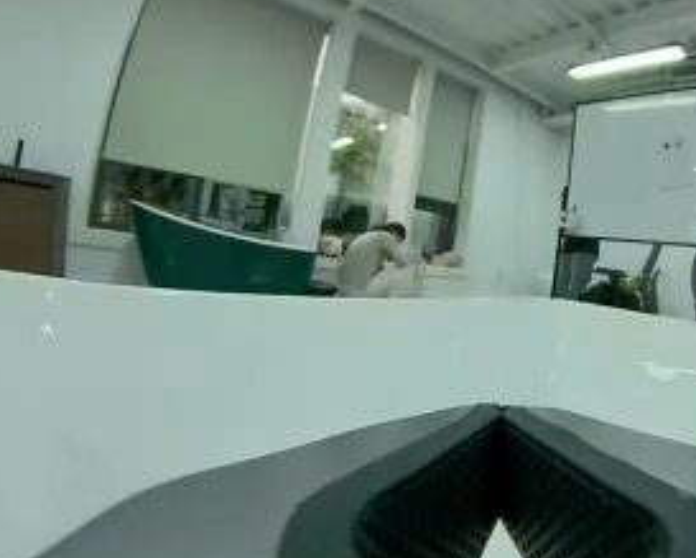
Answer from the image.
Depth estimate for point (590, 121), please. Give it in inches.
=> ~70.8 in.
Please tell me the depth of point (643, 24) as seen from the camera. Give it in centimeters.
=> ~190.9 cm.
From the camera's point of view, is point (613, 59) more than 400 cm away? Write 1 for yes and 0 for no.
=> 0
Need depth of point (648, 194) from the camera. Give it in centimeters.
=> ~149.8 cm.
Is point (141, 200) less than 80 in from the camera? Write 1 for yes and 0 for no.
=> 0
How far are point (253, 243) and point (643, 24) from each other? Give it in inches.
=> ~127.2 in.
